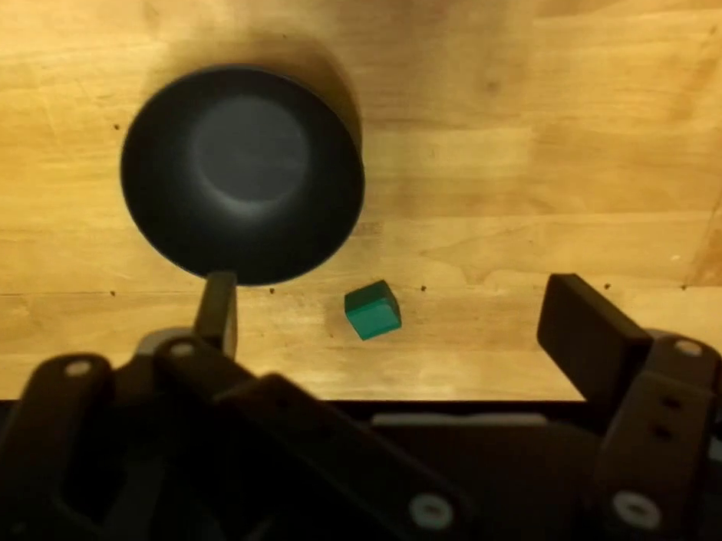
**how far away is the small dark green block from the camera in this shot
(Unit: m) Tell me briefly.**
Looks like 0.560 meters.

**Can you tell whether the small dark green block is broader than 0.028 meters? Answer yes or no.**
yes

